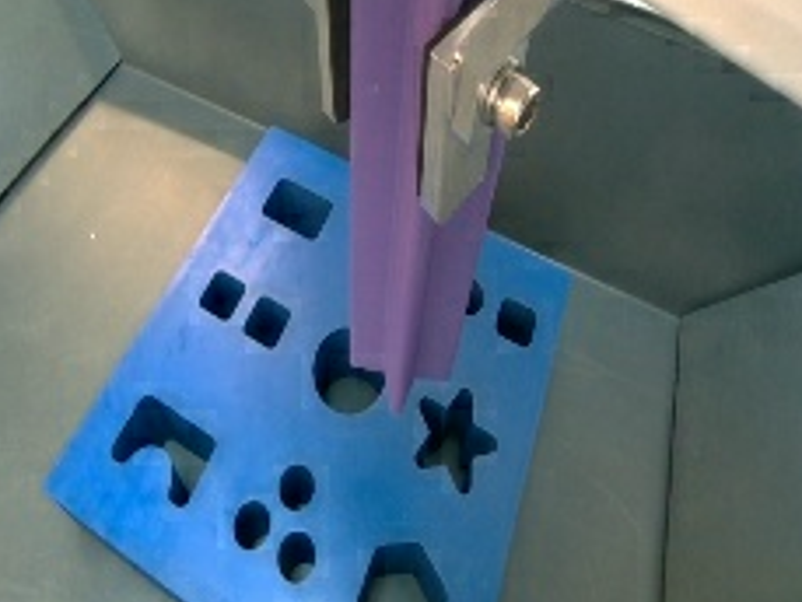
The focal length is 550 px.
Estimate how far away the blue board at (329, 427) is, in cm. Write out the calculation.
Actual span ~ 22.5 cm
Edge pixels: (142, 334), (511, 519)
Apparent span = sqrt((511 - 142)**2 + (519 - 334)**2) = 413 px
Depth = focal length * actual span / apparent span = 550 * 22.5 / 413 = 30.0 cm
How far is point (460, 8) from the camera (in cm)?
11.8
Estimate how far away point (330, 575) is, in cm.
26.8
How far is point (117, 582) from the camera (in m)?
0.309
